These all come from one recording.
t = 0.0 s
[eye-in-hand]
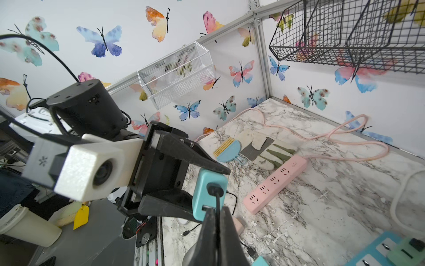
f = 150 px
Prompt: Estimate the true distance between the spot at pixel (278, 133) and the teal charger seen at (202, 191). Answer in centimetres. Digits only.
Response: 56.8

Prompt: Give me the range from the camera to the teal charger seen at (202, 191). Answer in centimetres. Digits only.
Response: 12.5

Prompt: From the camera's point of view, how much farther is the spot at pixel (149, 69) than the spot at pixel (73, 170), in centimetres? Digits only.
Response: 50.1

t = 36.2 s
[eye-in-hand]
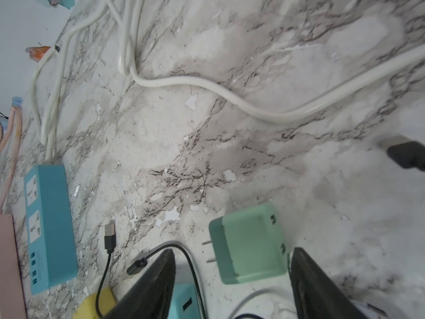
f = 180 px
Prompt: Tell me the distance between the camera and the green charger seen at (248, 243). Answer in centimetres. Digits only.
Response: 10.7

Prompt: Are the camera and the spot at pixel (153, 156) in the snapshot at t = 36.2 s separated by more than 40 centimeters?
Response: No

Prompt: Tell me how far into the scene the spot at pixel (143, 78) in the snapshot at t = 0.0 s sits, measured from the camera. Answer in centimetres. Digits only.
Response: 58.9

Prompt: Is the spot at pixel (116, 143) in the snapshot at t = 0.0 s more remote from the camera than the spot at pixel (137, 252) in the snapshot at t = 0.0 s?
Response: No

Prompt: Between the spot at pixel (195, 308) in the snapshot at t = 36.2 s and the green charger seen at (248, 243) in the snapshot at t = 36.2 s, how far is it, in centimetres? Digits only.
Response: 9.0

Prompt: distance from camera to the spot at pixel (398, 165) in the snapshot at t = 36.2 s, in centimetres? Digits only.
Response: 9.5

